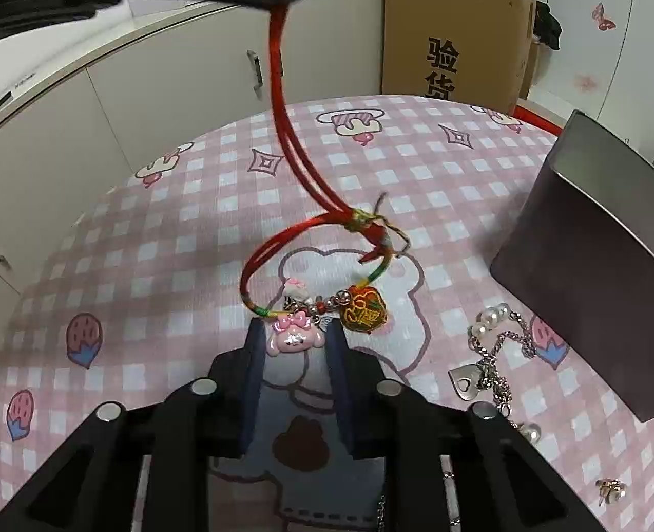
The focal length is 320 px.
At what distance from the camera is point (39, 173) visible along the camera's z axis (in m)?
0.375

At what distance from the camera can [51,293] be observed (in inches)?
5.45

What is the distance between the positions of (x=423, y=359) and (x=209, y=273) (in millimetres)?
106

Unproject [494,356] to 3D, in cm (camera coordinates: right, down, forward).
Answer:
(7.4, 4.0, 12.1)

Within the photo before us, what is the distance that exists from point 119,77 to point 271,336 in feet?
1.863

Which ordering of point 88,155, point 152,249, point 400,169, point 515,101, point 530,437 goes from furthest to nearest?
point 515,101 > point 88,155 > point 400,169 > point 152,249 > point 530,437

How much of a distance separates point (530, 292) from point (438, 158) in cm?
11.1

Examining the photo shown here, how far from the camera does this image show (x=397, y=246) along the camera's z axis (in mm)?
156

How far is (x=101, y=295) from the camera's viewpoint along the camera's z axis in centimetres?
13.9

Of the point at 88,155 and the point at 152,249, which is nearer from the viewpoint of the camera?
the point at 152,249

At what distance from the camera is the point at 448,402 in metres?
0.112

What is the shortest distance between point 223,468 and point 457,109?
0.297m

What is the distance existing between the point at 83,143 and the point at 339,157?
1.707 ft

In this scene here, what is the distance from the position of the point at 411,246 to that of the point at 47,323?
20.6 cm

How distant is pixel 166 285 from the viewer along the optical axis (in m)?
0.143

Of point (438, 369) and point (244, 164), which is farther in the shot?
point (244, 164)

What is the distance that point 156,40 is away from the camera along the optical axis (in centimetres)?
41.0

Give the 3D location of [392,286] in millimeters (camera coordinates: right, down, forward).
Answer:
(30, 9, 143)

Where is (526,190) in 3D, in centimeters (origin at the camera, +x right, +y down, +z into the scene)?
(13.7, -4.8, 18.0)

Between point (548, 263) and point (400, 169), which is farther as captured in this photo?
point (400, 169)

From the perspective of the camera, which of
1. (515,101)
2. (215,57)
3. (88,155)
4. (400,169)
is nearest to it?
(400,169)

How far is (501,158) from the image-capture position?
19.9 cm

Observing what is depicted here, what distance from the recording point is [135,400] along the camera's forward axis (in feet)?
0.358
